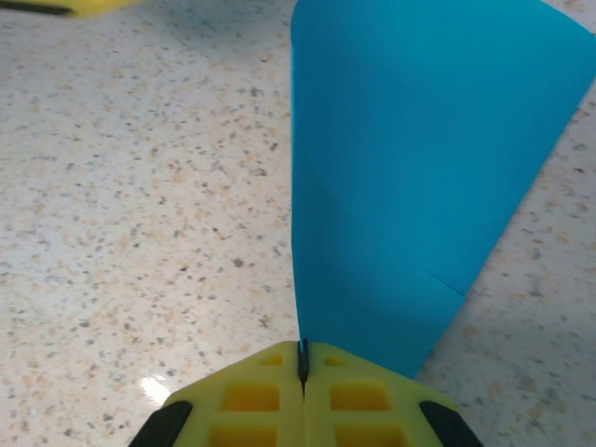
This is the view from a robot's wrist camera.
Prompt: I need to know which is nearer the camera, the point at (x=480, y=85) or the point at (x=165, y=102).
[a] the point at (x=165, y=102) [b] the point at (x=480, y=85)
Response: b

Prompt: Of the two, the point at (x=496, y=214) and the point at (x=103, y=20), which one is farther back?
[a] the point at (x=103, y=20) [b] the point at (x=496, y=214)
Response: a

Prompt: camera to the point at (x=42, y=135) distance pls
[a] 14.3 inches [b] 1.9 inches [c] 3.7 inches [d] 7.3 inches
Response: d

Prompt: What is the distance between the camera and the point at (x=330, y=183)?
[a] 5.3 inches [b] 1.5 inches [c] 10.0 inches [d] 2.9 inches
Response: a

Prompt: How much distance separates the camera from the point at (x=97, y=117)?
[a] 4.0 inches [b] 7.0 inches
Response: b

